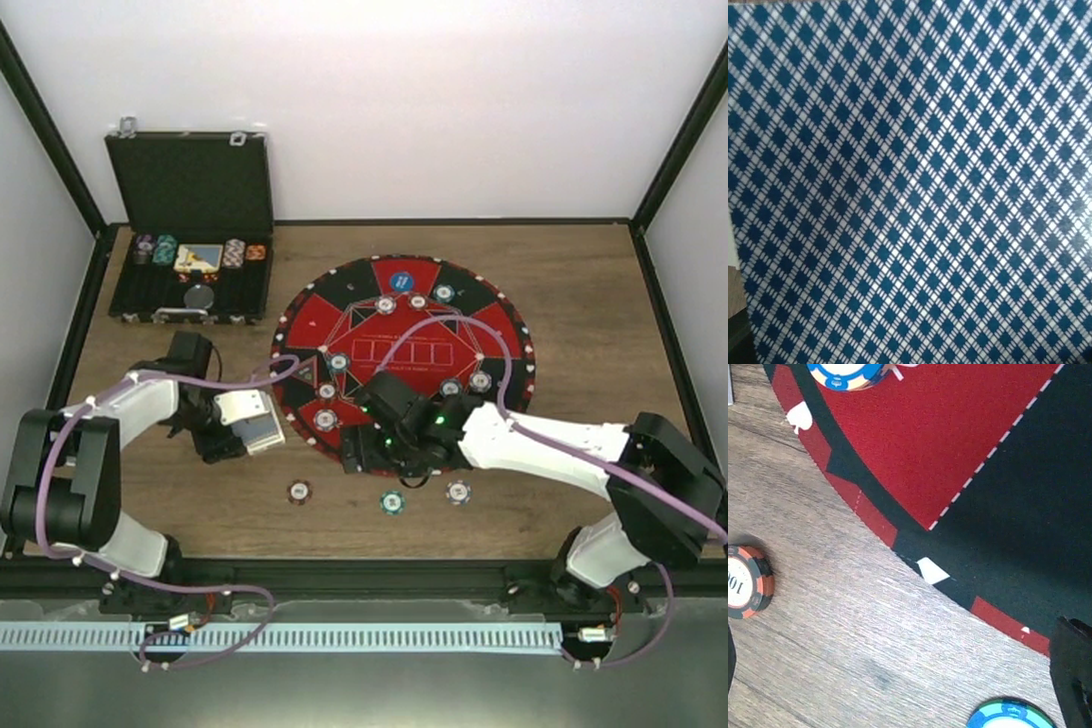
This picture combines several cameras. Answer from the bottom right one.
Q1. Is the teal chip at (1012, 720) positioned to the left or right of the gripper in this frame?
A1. Confirmed: right.

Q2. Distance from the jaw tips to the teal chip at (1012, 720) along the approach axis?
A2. Something like 2.8 centimetres.

